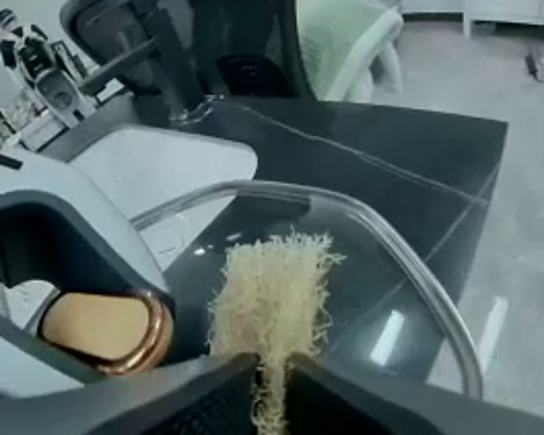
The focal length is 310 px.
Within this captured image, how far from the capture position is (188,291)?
0.21 metres

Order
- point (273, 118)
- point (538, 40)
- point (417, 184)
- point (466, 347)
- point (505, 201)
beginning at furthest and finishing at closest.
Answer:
1. point (538, 40)
2. point (505, 201)
3. point (273, 118)
4. point (417, 184)
5. point (466, 347)

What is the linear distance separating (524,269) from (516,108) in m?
1.02

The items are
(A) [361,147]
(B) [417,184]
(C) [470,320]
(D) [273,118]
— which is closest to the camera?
(B) [417,184]

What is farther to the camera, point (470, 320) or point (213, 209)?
point (470, 320)

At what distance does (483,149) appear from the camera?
213mm

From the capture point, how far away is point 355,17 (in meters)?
0.71

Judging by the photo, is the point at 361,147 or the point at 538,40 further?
the point at 538,40

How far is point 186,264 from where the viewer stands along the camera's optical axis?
22.8cm

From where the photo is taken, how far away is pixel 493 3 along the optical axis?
1759 millimetres

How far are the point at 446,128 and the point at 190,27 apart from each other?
558mm

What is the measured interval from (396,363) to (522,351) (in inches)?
34.14

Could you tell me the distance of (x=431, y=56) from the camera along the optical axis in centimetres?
194.5

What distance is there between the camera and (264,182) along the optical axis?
0.25 metres

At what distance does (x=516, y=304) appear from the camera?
2.483 feet

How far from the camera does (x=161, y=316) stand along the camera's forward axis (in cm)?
11.6

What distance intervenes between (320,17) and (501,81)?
1507mm

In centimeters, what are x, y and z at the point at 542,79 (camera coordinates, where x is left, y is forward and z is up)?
(-163.0, 140.3, 81.6)

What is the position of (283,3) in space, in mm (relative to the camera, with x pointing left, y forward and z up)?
(-20, 518, 408)

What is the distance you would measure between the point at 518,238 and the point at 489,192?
3.231 feet

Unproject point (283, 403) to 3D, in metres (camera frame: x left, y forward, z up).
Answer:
(-0.004, 0.097, -0.063)

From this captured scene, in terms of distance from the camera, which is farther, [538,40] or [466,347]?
[538,40]

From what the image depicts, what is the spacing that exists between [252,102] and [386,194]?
0.26 meters
